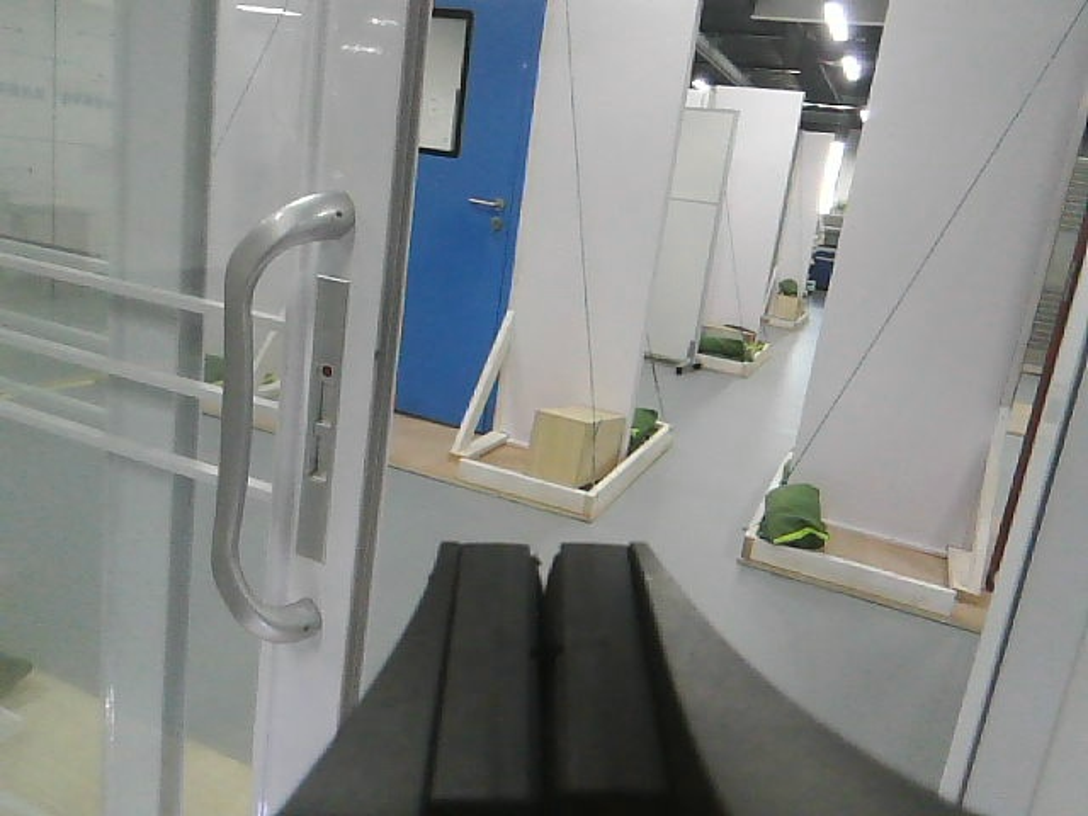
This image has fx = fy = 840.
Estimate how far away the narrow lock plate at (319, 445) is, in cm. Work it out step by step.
Actual span ~ 21.3 cm
Edge pixels: (309, 559), (334, 278)
Span in pixels = sqrt((334 - 309)**2 + (559 - 278)**2) = 282 px
Depth = focal length * actual span / span in pixels = 840 * 21.3 / 282 = 63.4 cm
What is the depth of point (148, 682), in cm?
76.2
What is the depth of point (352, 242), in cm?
57.1
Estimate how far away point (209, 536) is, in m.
0.70
